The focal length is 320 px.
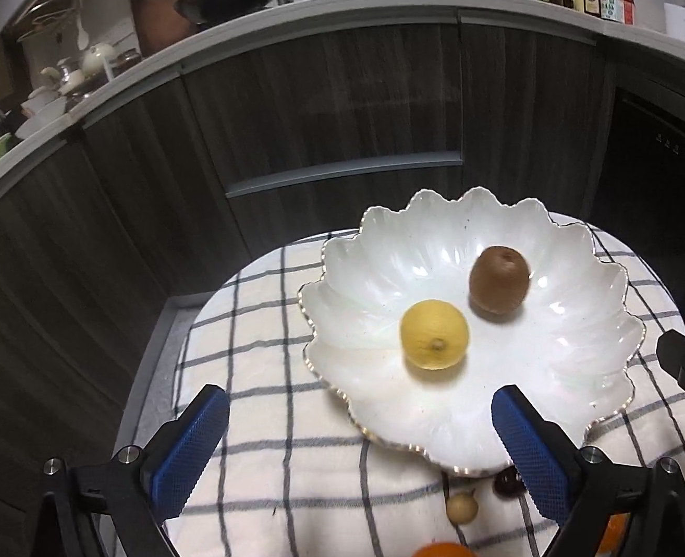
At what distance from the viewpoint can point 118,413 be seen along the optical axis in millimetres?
695

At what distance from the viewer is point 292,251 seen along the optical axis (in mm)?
418

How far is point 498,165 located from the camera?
2.266 ft

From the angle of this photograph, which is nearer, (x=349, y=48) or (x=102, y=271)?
(x=349, y=48)

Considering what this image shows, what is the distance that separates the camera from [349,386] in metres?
0.221

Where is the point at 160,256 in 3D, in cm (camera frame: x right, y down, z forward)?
(-58.1, -7.7, 90.4)

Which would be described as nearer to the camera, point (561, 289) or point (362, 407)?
point (362, 407)

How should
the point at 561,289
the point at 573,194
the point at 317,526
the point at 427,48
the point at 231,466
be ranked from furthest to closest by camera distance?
1. the point at 573,194
2. the point at 427,48
3. the point at 561,289
4. the point at 231,466
5. the point at 317,526

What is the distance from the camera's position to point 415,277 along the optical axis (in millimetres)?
329

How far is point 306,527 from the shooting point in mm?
180

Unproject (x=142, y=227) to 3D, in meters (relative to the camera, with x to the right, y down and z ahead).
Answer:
(-0.601, -0.161, 0.822)

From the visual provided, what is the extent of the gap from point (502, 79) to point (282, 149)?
1.720ft

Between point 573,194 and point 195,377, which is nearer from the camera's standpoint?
point 195,377

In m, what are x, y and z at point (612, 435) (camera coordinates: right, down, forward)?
(0.224, 0.128, 0.171)

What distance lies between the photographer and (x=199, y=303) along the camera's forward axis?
3.479ft

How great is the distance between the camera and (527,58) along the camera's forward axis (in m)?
0.491

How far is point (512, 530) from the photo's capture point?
0.149 meters

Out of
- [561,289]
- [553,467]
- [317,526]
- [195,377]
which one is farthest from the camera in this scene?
[195,377]

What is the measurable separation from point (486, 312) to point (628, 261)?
0.793 ft

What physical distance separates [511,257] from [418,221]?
0.117m

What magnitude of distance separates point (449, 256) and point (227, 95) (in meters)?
0.588

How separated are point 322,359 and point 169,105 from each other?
0.704m

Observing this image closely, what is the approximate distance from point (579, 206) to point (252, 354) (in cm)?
94.1
